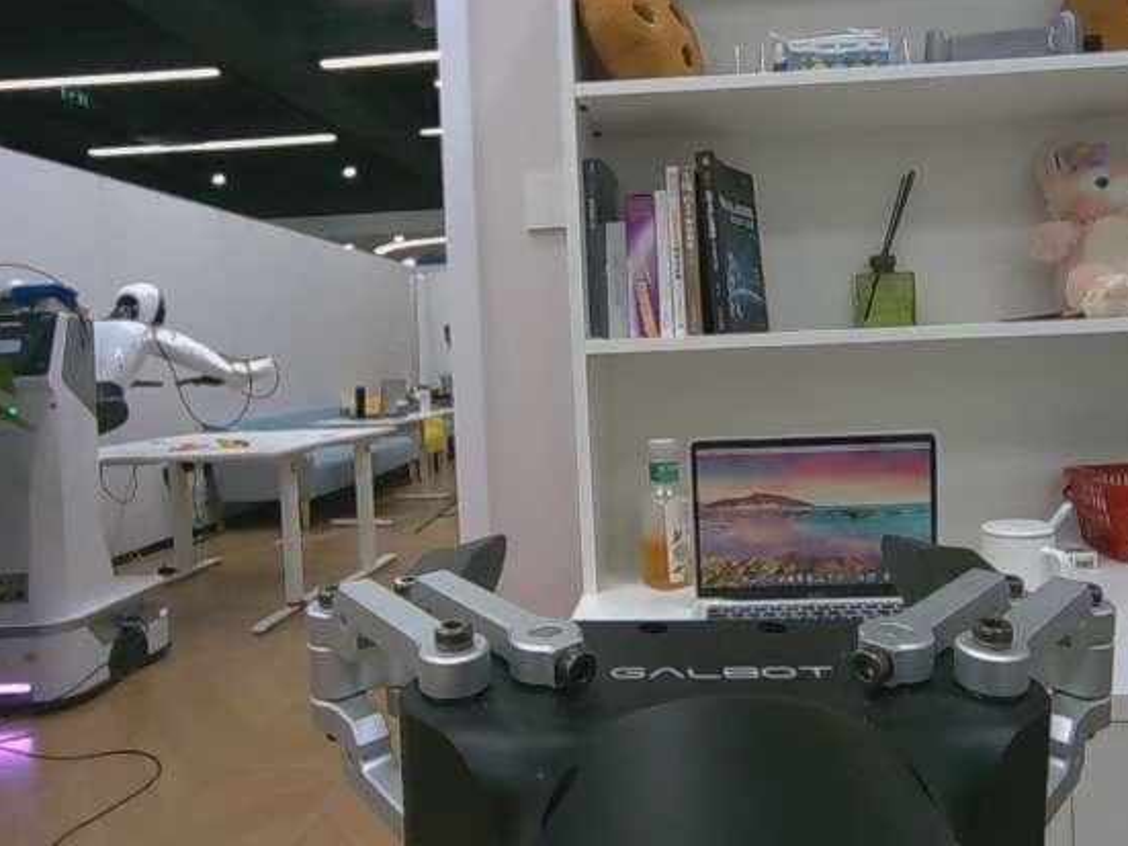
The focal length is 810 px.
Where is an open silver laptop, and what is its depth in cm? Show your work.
Position in the image: (815, 515)
Edge pixels: (692, 519), (935, 515)
Size in pixels = √((935 - 692)² + (519 - 515)²) = 243 px
Actual size ≈ 30.0 cm
Depth = focal length × actual size / size in pixels = 810 × 30.0 / 243 = 100.0 cm
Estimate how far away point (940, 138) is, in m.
1.28
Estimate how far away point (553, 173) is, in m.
1.32
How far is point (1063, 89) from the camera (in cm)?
112.7
